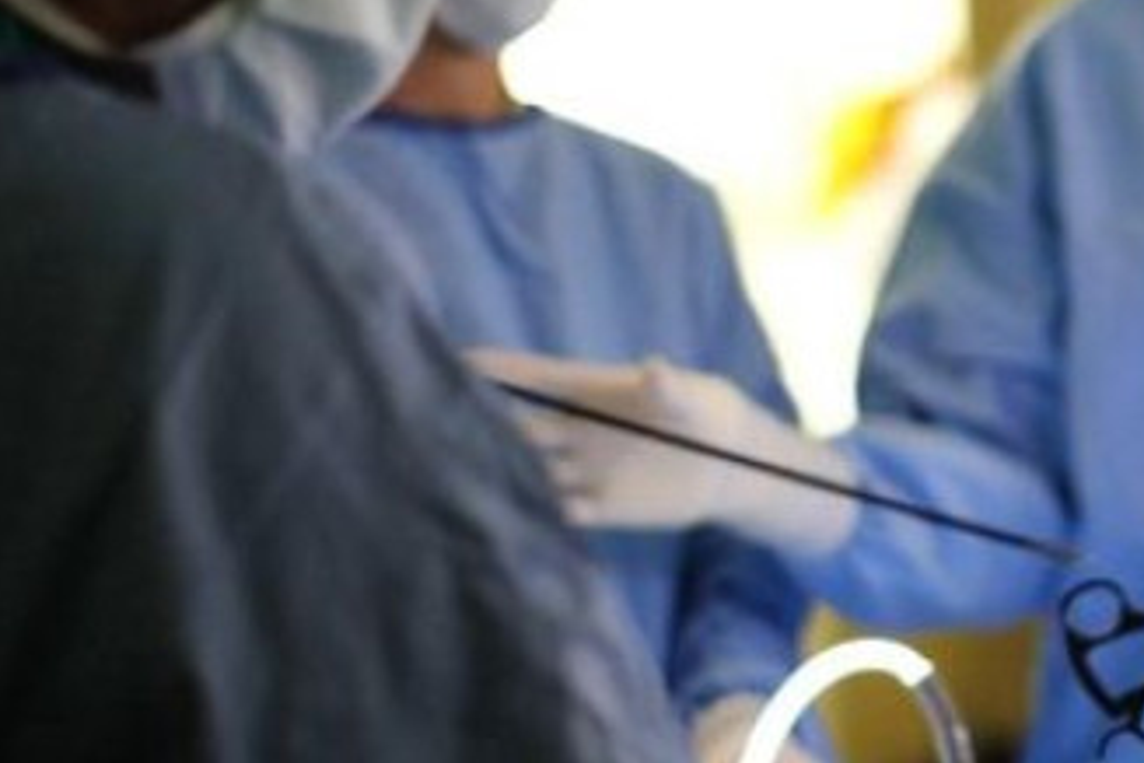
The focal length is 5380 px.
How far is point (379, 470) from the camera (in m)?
1.766
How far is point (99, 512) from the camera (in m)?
1.741
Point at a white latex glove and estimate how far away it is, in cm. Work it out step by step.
Location: (666, 467)
Edges: (470, 362), (851, 516)
Span in pixels = √((851 − 470)² + (516 − 362)²) = 411 px
Physical span ≈ 19.6 cm
Distance from the camera = focal length × physical span ÷ span in pixels = 5380 × 19.6 ÷ 411 = 256.6 cm
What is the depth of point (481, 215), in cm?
271.3
